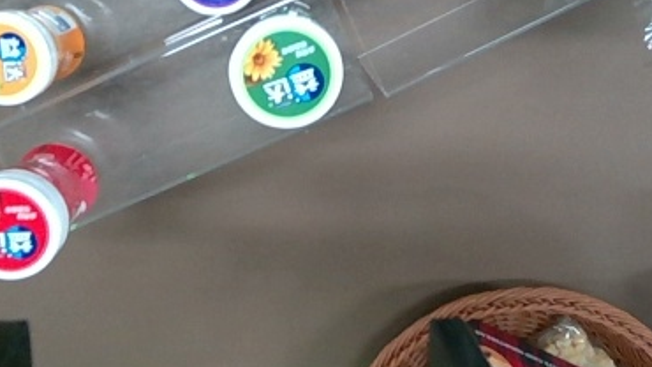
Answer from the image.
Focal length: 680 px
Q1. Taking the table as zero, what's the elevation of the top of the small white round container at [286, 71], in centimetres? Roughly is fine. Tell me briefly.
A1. Its top is 23 centimeters up.

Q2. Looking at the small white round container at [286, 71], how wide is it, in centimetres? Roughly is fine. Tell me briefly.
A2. Something like 5 centimeters.

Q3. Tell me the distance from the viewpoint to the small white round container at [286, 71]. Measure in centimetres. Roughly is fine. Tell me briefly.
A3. Its depth is about 33 centimeters.

